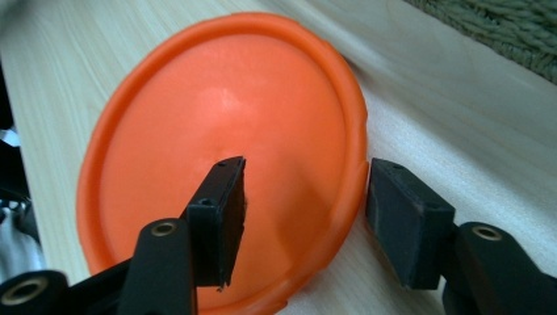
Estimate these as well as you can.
Operator: What's the length of the vector from the plate @ (225,150) to the point at (172,112)? If something is missing from the image, reply "skip".
Robot: 1.5 inches
Operator: Camera distance of the point at (281,290)?
Robot: 4.0 inches
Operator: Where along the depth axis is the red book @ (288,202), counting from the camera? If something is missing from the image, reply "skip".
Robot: skip
Operator: How far is the point at (181,87) from where the picture was taken?
Robot: 6.2 inches
